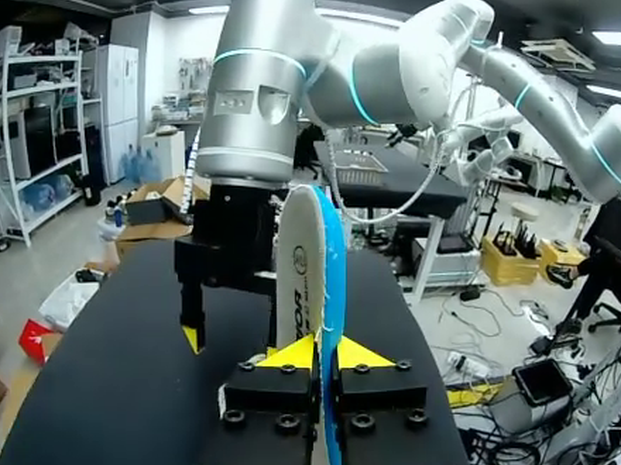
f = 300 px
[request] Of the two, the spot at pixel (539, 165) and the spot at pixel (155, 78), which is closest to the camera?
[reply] The spot at pixel (155, 78)
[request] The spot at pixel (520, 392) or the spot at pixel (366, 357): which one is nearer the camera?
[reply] The spot at pixel (366, 357)
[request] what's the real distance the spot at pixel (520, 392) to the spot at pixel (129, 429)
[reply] Approx. 115.1 cm
